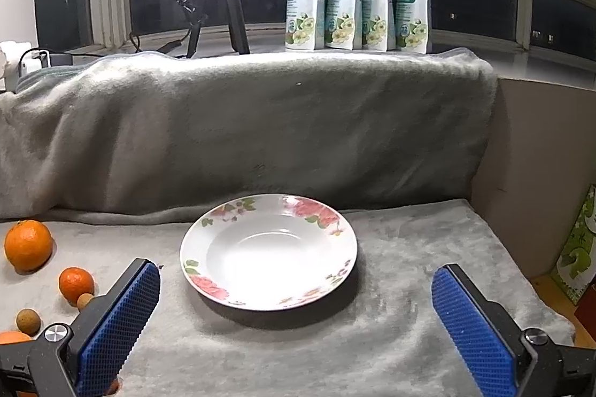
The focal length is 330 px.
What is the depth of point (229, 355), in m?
0.238
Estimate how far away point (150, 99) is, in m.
0.343
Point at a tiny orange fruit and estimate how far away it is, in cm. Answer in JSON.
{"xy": [76, 282], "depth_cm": 26.7}
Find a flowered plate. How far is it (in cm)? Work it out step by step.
Position in the image: (260, 251)
Edges: (180, 252), (356, 252)
Span in the image = 356 - 180 = 176 px
True span ≈ 17.7 cm
Distance = focal length * true span / span in the image = 330 * 17.7 / 176 = 33.2 cm
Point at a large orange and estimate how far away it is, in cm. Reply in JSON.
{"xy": [28, 244], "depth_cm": 29.4}
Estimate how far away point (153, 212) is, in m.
0.416
